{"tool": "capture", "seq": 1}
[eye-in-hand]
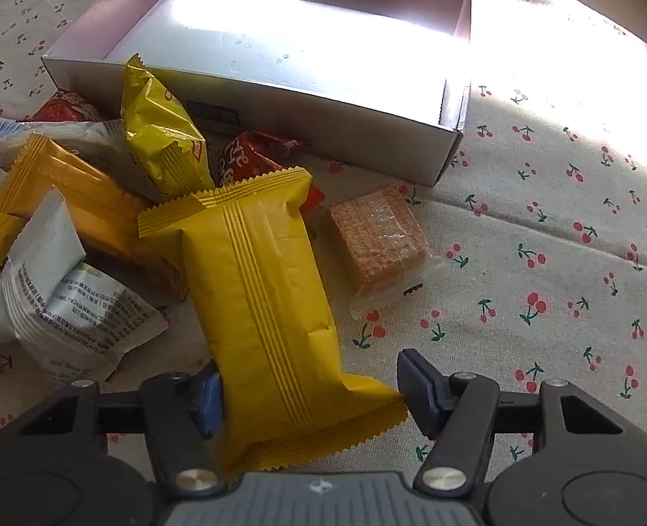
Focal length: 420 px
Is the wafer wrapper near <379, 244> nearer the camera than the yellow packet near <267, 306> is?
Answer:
no
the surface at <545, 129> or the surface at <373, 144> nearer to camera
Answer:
the surface at <373, 144>
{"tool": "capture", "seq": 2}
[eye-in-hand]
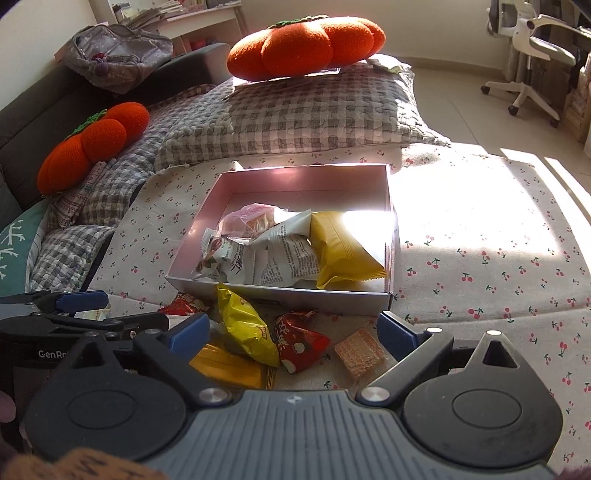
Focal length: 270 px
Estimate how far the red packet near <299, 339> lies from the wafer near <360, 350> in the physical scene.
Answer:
about 56 mm
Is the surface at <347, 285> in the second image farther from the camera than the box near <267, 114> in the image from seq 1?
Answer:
yes
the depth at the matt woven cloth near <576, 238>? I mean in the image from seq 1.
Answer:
about 213 mm
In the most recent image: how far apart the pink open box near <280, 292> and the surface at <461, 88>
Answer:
about 1920 mm
